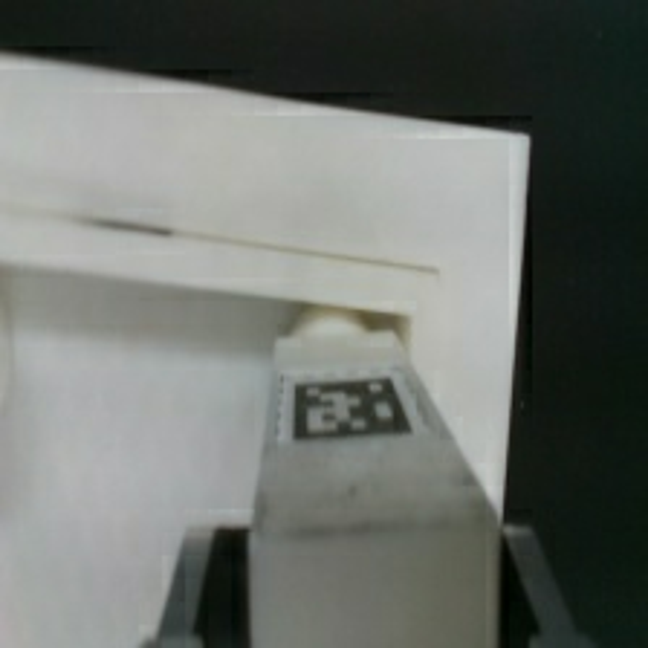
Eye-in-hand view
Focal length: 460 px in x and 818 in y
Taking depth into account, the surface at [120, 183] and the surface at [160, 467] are 2.3 inches apart.
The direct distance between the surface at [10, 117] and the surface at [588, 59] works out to 6.3 inches.
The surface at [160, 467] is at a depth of 6.0 inches.
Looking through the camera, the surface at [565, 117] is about 5.5 inches away.
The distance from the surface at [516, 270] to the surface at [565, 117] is 1.7 inches.
